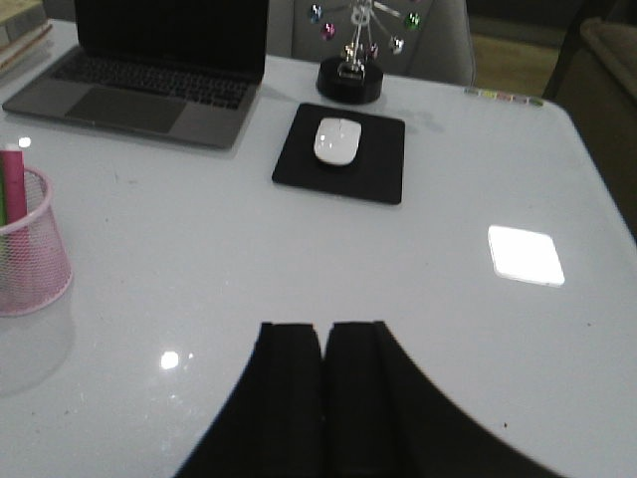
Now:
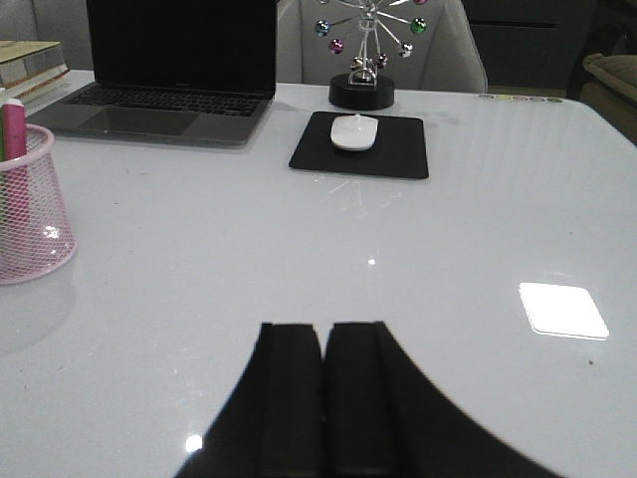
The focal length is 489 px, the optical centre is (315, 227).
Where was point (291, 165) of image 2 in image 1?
[274, 178]
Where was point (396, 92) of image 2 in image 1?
[384, 80]
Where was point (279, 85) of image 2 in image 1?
[268, 61]
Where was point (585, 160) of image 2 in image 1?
[549, 187]
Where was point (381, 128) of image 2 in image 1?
[364, 134]
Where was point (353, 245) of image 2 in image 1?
[325, 283]
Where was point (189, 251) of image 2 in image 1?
[176, 282]
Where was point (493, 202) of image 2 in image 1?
[455, 237]
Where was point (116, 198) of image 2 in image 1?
[107, 212]
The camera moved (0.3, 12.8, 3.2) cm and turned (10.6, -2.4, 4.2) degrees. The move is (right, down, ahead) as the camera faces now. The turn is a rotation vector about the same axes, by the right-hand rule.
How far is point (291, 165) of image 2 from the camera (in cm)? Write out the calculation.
Same point in image 1: (274, 178)
Lens distortion: small
Corrected for the turn = (274, 178) rotated by (-10.6, 2.4, -4.2) degrees = (294, 271)
Parallax in y = 271 - 165 = 106 px
Pixels from centre = 271 - 227 = 44 px
Depth = (focal length × move down - pixels from centre × move ahead) / parallax = (489 × 12.8 - 44 × 3.2) / 106 = (6259.2 - 140.8) / 106 = 6118.4 / 106 = 57.7 cm
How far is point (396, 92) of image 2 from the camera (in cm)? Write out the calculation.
Same point in image 1: (384, 80)
Lens distortion: small
Corrected for the turn = (384, 80) rotated by (-10.6, 2.4, -4.2) degrees = (395, 169)
Parallax in y = 169 - 92 = 77 px
Pixels from centre = 169 - 227 = -58 px
Depth = (focal length × move down - pixels from centre × move ahead) / parallax = (489 × 12.8 - (-58) × 3.2) / 77 = (6259.2 - (-185.6)) / 77 = 6444.8 / 77 = 83.7 cm
